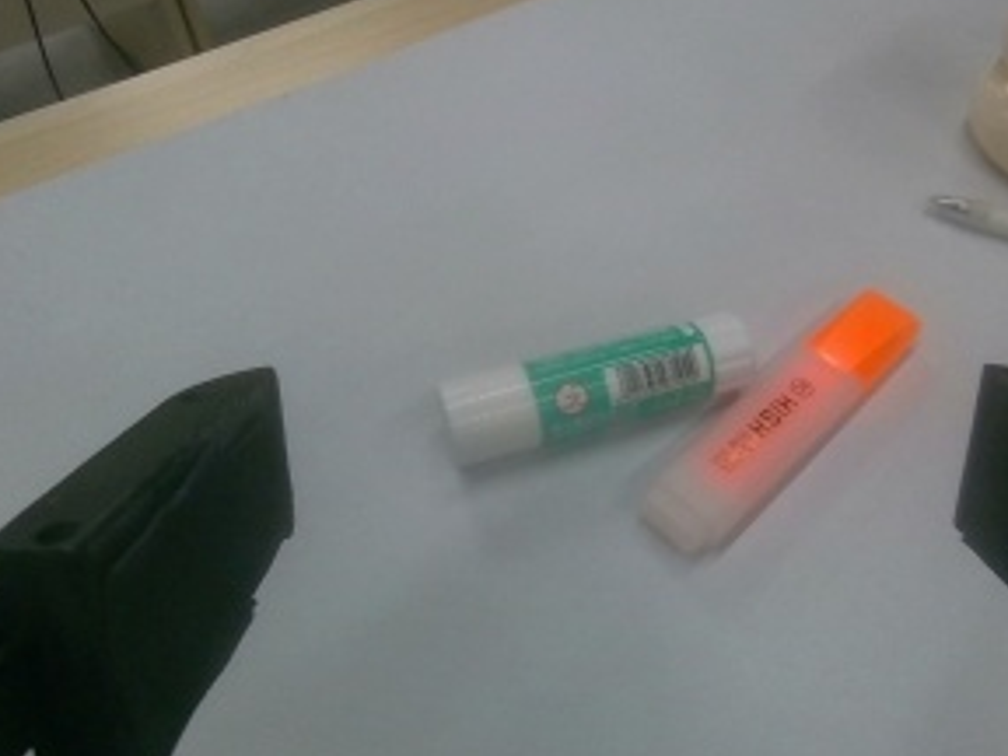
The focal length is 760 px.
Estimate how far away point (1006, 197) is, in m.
0.319
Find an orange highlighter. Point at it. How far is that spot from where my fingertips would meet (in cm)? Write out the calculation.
Where the fingertips would meet: at (614, 401), depth ≈ 11.4 cm
Orange highlighter: at (778, 414), depth ≈ 22.8 cm
Forward = object depth - fingertip depth = 22.8 - 11.4 = 11.4 cm
Right of the fingertips ≈ 5.9 cm
Down from the fingertips ≈ 1.2 cm
Distance = √(forward² + right² + down²) = √(11.4² + 5.9² + 1.2²) = 12.9 cm
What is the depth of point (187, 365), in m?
0.255
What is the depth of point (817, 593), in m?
0.208
